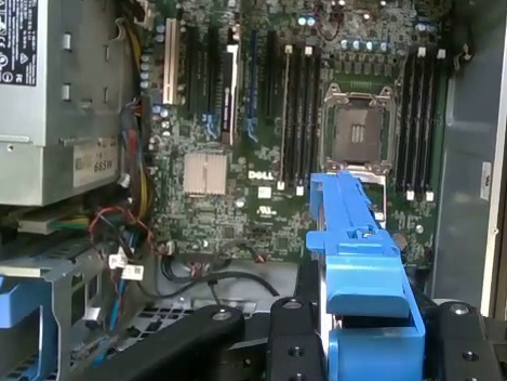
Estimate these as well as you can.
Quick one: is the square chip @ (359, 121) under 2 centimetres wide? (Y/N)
N.
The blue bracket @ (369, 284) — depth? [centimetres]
11 centimetres.
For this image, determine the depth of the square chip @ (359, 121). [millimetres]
454 millimetres.
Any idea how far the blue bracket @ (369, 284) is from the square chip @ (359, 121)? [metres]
0.35 metres.
